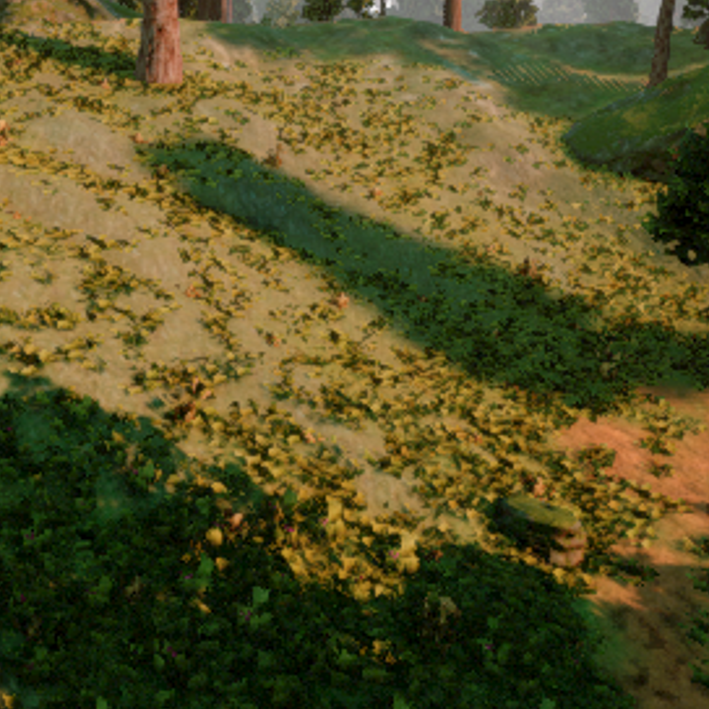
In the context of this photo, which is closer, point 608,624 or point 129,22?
point 608,624

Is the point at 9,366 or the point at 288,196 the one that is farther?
the point at 288,196

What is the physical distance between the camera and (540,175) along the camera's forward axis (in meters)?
32.0

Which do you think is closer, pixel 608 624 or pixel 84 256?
pixel 608 624

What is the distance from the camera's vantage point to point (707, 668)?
13981 millimetres

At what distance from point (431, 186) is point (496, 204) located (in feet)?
7.53

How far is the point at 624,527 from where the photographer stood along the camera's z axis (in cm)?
1714

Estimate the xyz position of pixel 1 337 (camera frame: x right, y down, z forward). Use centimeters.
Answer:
(-637, -31, 1419)

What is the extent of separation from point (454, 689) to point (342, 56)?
32.4m

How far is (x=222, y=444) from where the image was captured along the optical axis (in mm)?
14844

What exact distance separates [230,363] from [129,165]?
915 centimetres

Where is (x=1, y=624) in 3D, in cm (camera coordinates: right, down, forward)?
(-440, 332, 1007)

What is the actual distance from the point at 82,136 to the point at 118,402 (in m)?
11.3

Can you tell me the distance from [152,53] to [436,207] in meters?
11.3

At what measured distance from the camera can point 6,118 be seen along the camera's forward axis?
2250 cm

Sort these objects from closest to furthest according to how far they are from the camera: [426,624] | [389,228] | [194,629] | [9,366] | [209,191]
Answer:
[194,629]
[426,624]
[9,366]
[209,191]
[389,228]

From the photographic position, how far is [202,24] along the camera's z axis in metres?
36.8

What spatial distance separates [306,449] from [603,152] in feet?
71.2

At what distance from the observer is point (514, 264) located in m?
26.8

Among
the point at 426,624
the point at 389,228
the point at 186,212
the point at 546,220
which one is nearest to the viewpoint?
the point at 426,624

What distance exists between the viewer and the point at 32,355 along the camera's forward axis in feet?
46.1

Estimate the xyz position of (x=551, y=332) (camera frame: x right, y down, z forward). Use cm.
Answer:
(512, -73, 2394)

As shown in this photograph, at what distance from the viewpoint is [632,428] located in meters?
20.6
